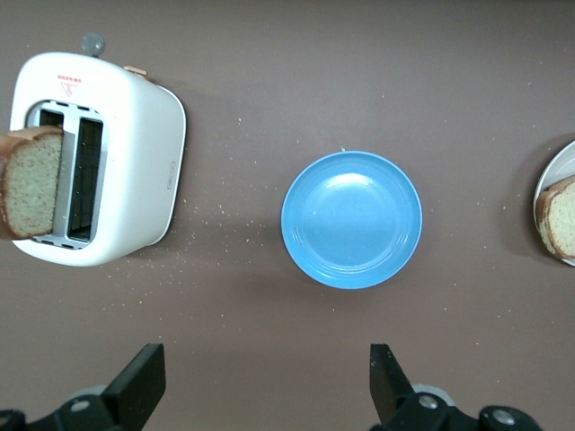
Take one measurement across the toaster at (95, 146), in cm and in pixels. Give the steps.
Real size ≈ 21.5 cm
Edges: (80, 266), (106, 61)
Apparent size = √((106 − 80)² + (266 − 61)²) = 207 px
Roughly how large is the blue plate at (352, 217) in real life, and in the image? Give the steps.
Real size ≈ 19.9 cm
Edges: (281, 219), (421, 219)
Apparent size = 421 − 281 = 140 px
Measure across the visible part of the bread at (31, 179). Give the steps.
Real size ≈ 10.5 cm
Edges: (31, 127), (31, 237)
Apparent size = 237 − 127 = 110 px
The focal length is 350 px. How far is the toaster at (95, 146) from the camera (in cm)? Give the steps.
Distance from the camera = focal length × real size ÷ apparent size = 350 × 21.5 ÷ 207 = 36.4 cm
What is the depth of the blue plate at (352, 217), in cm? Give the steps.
Distance from the camera = focal length × real size ÷ apparent size = 350 × 19.9 ÷ 140 = 49.7 cm
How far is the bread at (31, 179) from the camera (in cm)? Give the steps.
Distance from the camera = focal length × real size ÷ apparent size = 350 × 10.5 ÷ 110 = 33.4 cm
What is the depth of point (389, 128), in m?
0.498
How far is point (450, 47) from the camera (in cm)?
48.0
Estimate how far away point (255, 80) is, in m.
0.494
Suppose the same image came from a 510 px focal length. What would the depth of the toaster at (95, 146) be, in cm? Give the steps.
Distance from the camera = focal length × real size ÷ apparent size = 510 × 21.5 ÷ 207 = 53.0 cm
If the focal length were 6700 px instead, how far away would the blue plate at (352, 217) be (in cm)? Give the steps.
Distance from the camera = focal length × real size ÷ apparent size = 6700 × 19.9 ÷ 140 = 952.4 cm
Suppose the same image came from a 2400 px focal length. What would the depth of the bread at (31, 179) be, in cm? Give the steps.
Distance from the camera = focal length × real size ÷ apparent size = 2400 × 10.5 ÷ 110 = 229.1 cm
